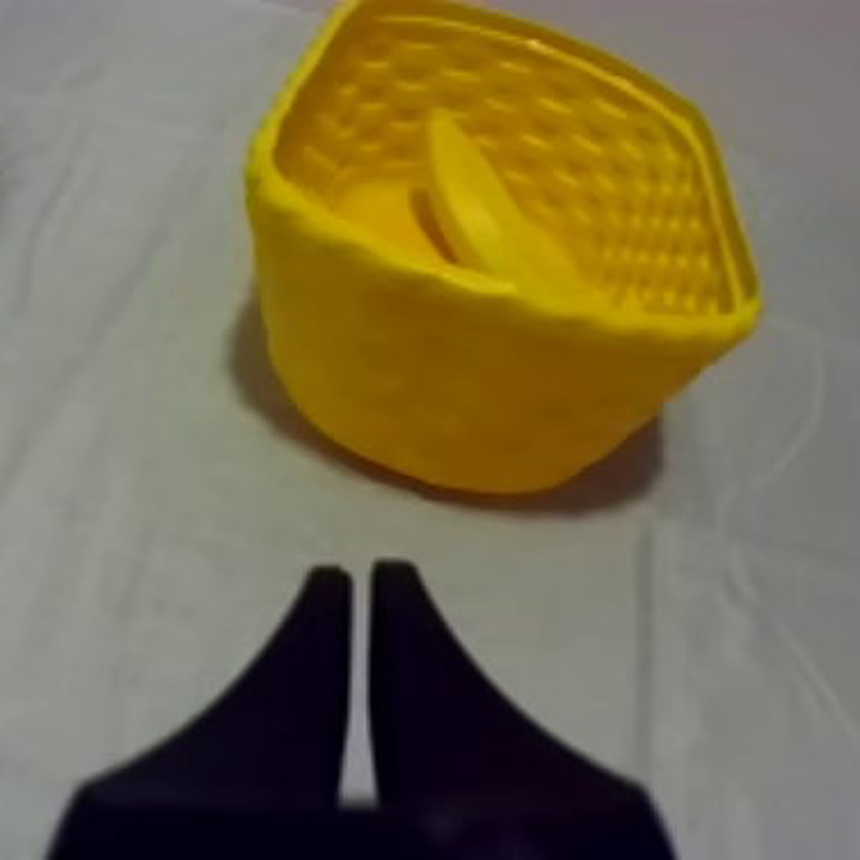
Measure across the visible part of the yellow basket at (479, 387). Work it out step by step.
Real span ≈ 16.1 cm
Edge pixels: (250, 157), (721, 353)
Apparent span = √((721 - 250)² + (353 - 157)²) = 510 px
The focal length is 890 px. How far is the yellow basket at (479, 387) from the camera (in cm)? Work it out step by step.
Distance from the camera = focal length · real span / apparent span = 890 · 16.1 / 510 = 28.1 cm
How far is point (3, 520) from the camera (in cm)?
28.0
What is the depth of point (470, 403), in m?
0.286
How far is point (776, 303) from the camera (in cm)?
48.0
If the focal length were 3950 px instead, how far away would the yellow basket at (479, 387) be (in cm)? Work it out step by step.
Distance from the camera = focal length · real span / apparent span = 3950 · 16.1 / 510 = 124.7 cm
